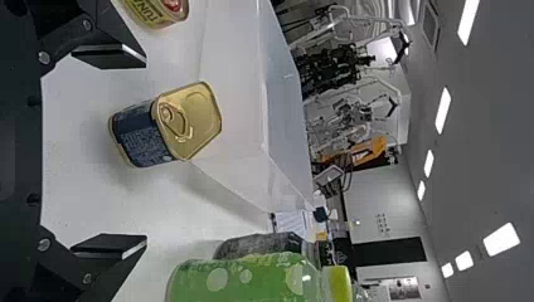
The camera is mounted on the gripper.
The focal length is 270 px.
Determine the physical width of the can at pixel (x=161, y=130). Around 49mm.
